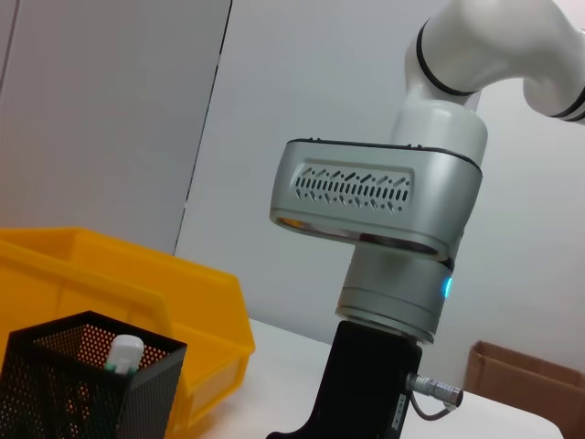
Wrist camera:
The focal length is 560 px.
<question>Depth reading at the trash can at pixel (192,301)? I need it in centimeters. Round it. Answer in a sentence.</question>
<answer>The trash can at pixel (192,301) sits 53 centimeters from the camera.</answer>
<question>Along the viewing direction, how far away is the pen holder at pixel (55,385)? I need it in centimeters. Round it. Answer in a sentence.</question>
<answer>The range from the camera to the pen holder at pixel (55,385) is 28 centimeters.</answer>
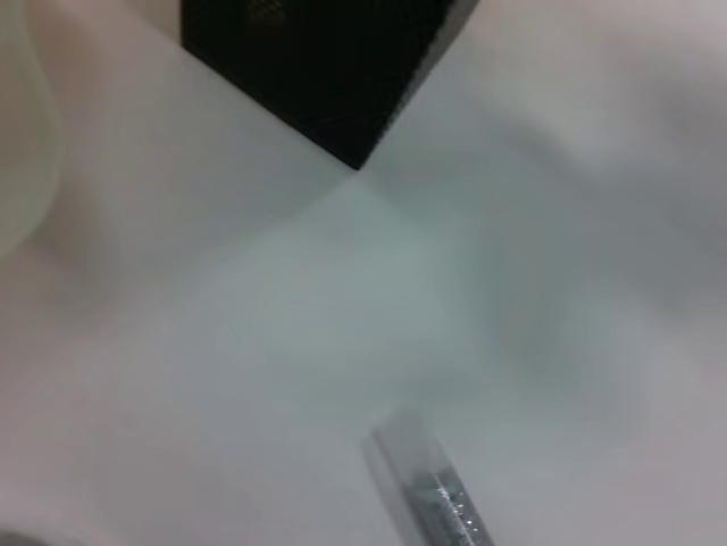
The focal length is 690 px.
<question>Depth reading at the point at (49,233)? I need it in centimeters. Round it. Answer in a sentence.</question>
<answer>The point at (49,233) sits 20 centimeters from the camera.</answer>
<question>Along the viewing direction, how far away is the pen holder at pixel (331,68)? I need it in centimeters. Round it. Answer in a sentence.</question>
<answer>The range from the camera to the pen holder at pixel (331,68) is 19 centimeters.</answer>
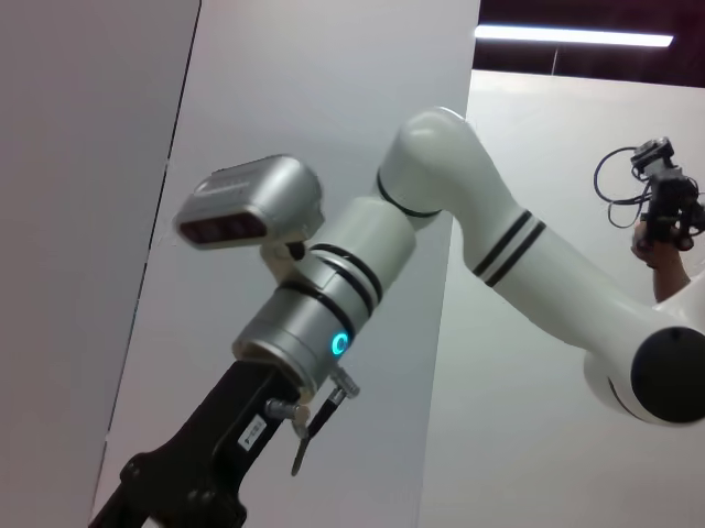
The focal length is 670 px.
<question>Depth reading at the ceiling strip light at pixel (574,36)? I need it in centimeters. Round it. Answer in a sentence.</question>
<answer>The ceiling strip light at pixel (574,36) sits 309 centimeters from the camera.</answer>
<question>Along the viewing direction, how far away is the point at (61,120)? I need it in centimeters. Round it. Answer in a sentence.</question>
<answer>The range from the camera to the point at (61,120) is 71 centimeters.</answer>
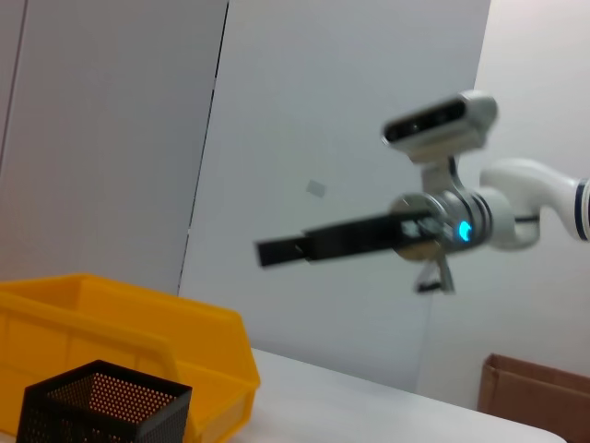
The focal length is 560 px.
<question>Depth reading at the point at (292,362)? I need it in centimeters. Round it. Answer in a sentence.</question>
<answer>The point at (292,362) sits 84 centimeters from the camera.</answer>
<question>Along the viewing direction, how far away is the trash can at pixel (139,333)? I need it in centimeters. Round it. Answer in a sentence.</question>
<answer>The range from the camera to the trash can at pixel (139,333) is 42 centimeters.</answer>
